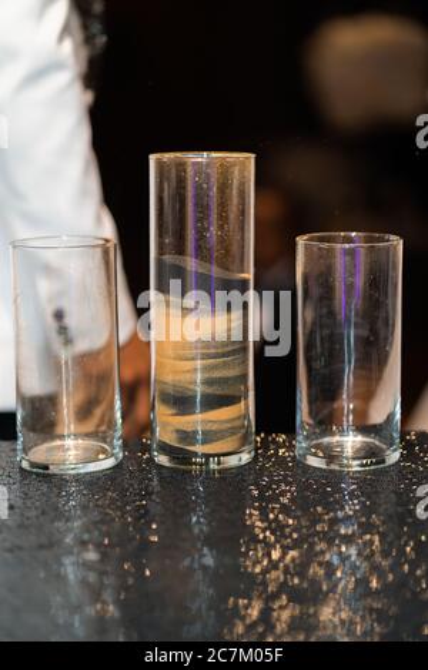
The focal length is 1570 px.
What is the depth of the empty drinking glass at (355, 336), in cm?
111.9
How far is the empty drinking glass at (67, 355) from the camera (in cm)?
111.5
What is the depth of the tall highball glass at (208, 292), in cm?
110.9
